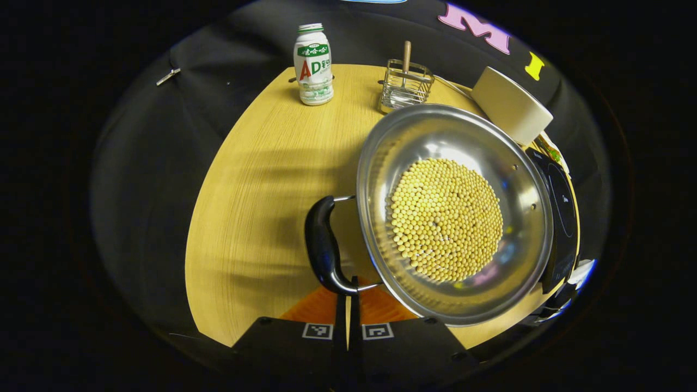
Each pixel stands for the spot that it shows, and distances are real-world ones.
the point at (394, 90) to the point at (462, 284) dist: 326 millimetres
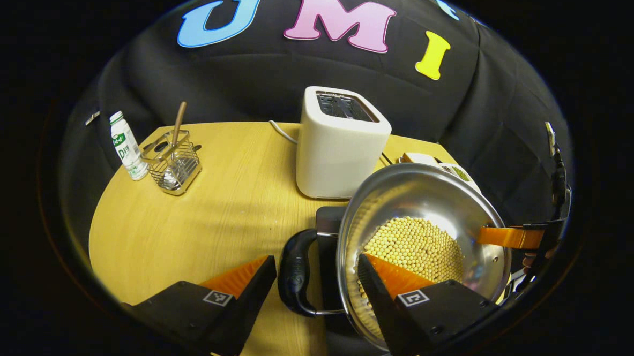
the point at (301, 210) to the point at (189, 102) dist: 630 millimetres
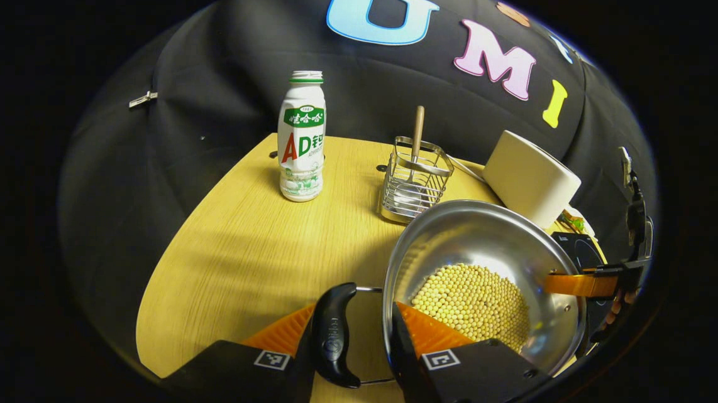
the point at (496, 206) to the point at (188, 246) dist: 368 millimetres
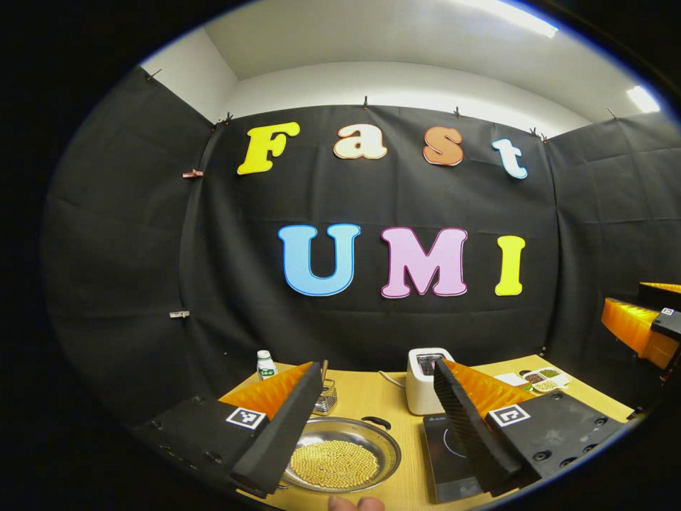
the point at (568, 282) to the point at (335, 176) dist: 1267 millimetres
